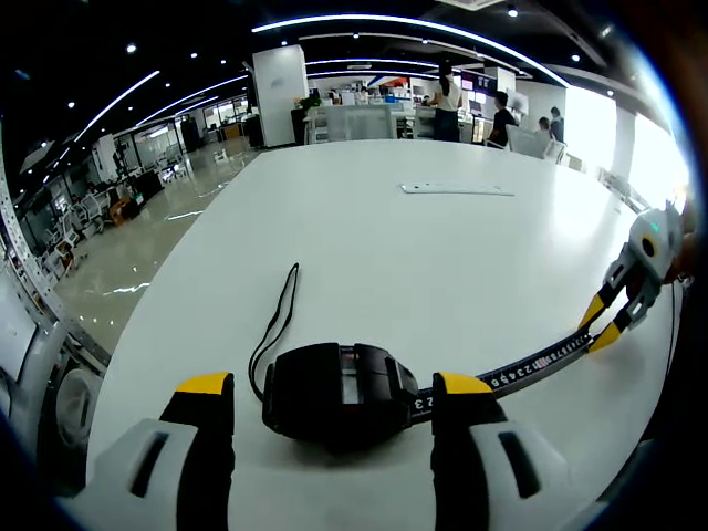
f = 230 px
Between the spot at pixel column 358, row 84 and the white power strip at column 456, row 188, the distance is 626.0 centimeters.
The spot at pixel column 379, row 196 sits 42.8 centimeters from the camera.
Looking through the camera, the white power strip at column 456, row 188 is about 45.1 centimeters away.
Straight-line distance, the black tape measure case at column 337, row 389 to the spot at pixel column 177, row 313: 25.4 centimeters.
